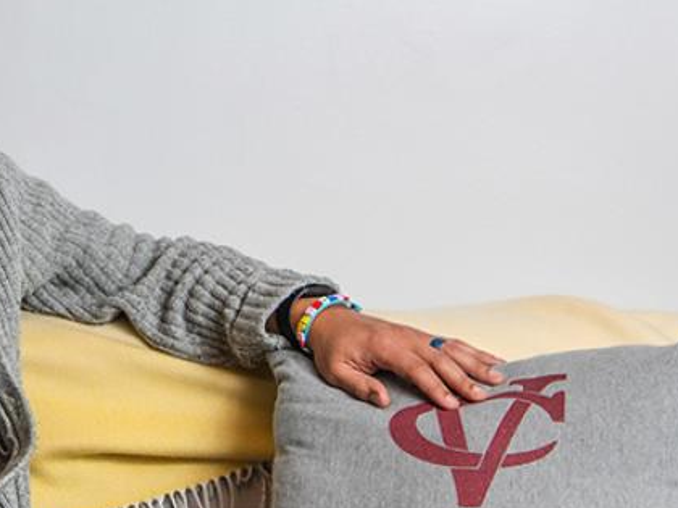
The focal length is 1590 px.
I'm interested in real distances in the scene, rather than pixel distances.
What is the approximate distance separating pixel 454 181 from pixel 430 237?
0.09m

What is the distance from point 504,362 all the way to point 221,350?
370 millimetres

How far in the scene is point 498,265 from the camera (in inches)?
95.5

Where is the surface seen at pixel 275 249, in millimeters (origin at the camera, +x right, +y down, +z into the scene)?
(-96, -7, 2389)

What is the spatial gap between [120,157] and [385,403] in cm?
64

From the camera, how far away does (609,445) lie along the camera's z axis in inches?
72.8

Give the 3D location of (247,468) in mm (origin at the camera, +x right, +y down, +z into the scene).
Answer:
(-121, 286, 2118)

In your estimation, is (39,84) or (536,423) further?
(39,84)

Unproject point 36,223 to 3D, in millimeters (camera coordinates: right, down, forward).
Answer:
(-411, -41, 2134)

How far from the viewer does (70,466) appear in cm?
208

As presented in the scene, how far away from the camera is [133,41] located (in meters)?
2.32

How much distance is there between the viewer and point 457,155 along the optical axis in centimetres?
240

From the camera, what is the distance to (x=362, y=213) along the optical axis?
2396 millimetres

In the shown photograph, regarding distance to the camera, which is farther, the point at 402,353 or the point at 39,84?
the point at 39,84

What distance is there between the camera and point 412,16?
2.36m

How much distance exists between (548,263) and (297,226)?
1.25 feet

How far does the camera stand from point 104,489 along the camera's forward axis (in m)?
2.08

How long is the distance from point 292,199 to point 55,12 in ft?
1.47

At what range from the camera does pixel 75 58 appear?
2315 millimetres

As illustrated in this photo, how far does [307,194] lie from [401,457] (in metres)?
0.61

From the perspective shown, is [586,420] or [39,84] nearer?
[586,420]
